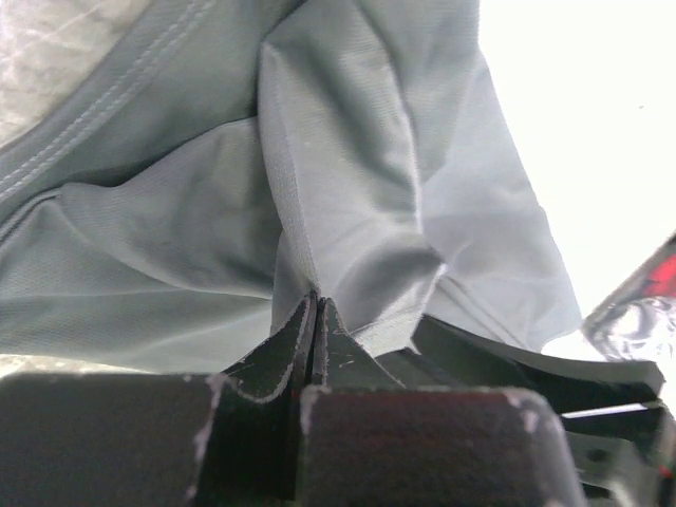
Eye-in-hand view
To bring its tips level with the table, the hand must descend 6.5 centimeters.
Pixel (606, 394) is 13.1 centimeters above the table.
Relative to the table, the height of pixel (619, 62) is 0.0 centimeters.
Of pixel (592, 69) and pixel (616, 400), pixel (616, 400) is higher.
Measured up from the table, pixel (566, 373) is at 11.5 centimeters.
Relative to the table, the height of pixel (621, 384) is 13.2 centimeters.
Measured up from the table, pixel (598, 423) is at 13.7 centimeters.
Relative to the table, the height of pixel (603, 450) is 14.7 centimeters.
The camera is 15.2 centimeters above the table.
